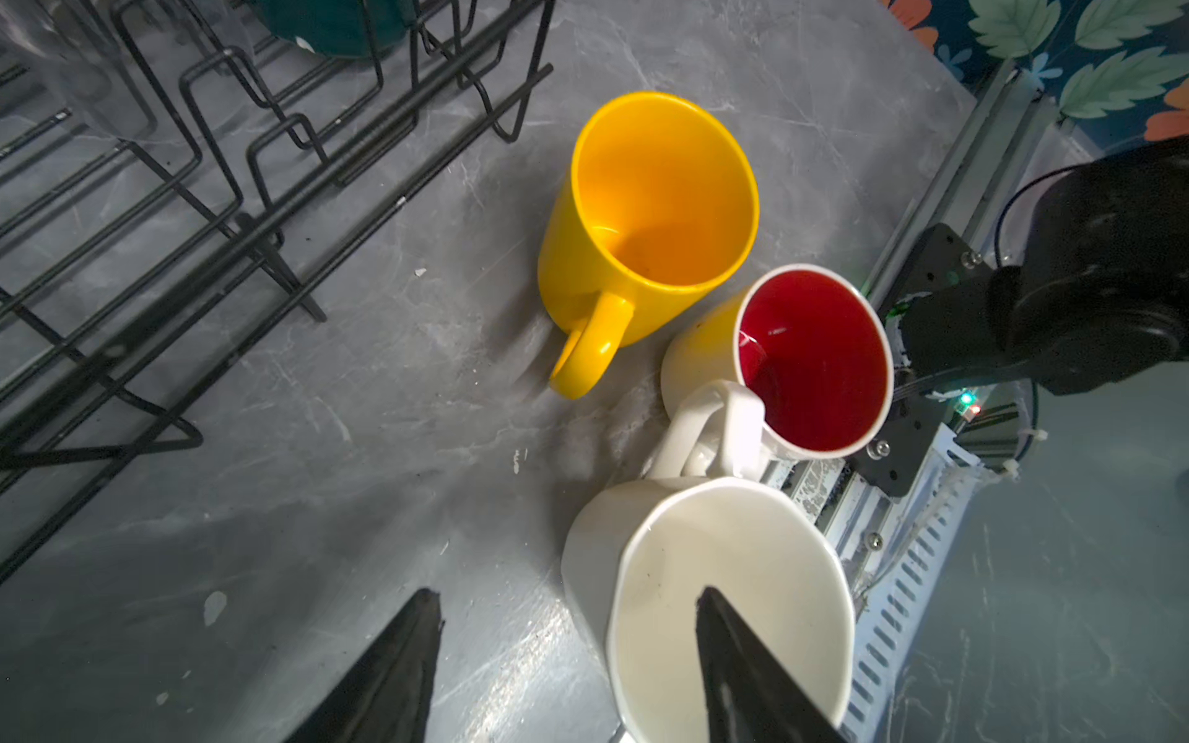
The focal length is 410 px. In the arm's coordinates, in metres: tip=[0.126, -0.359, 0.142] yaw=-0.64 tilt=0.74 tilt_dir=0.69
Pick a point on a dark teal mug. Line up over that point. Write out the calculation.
Dark teal mug: pixel (319, 24)
Going straight down, the gripper lands at: (513, 542)
Gap right in the image ≈ -0.104 m
Gap up in the image ≈ 0.230 m
Image right, in the arm's axes = (cos(yaw), sin(yaw)) = (cos(-0.64), sin(-0.64)) = (0.802, -0.597)
Image up, in the arm's axes = (-sin(yaw), cos(yaw)) = (0.597, 0.802)
Move = gap right * image right + gap up * image up = -0.104 * (0.802, -0.597) + 0.230 * (0.597, 0.802) = (0.054, 0.247) m
Goal = tip + move = (0.126, -0.359) + (0.054, 0.247) = (0.180, -0.112) m
Length of the move = sqrt(0.054^2 + 0.247^2) = 0.253 m
Lined up already (within 0.02 m)? 0.253 >= 0.02, so no
